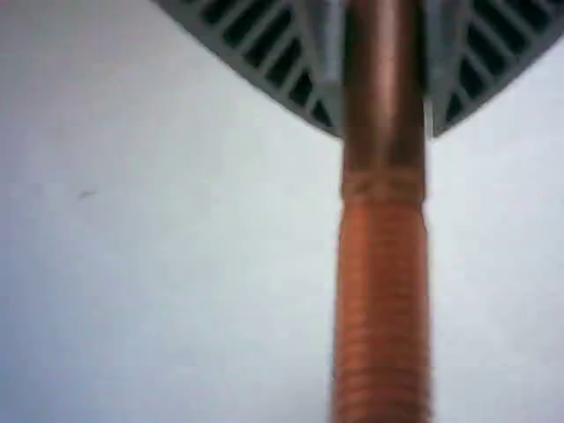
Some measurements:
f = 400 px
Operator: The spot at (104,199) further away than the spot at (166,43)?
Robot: yes
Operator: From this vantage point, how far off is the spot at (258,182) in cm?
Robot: 19.2 centimetres
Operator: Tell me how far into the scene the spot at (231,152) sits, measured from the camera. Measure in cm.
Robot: 18.6 centimetres
